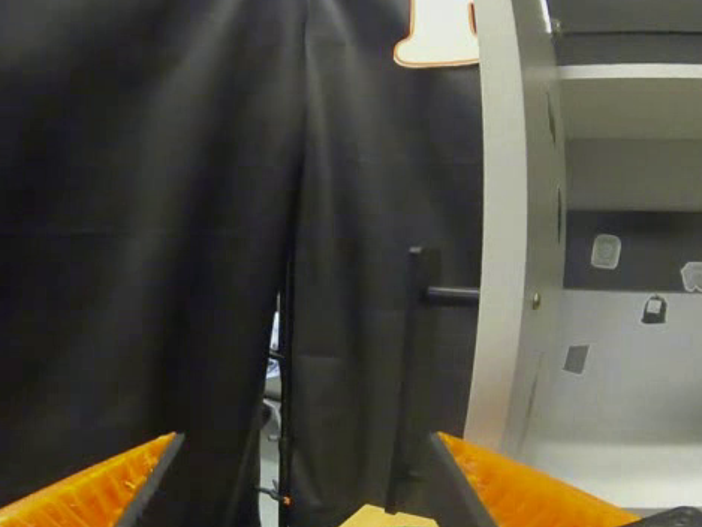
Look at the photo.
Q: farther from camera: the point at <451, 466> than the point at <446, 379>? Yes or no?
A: no
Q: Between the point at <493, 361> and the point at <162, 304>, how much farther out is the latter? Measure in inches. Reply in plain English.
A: The point at <162, 304> is farther from the camera than the point at <493, 361> by 16.2 inches.
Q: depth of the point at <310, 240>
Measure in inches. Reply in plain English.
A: Seen from the camera, the point at <310, 240> lies at a depth of 32.1 inches.
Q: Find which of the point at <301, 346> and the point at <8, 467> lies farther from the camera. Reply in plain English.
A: When the point at <301, 346> and the point at <8, 467> are compared by camera distance, the farther is the point at <301, 346>.
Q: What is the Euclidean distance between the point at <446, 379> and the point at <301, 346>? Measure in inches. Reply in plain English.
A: As the crow flies, the point at <446, 379> to the point at <301, 346> is 10.2 inches.
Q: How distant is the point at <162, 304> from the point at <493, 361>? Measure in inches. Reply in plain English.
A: The segment joining the point at <493, 361> and the point at <162, 304> has a length of 19.6 inches.
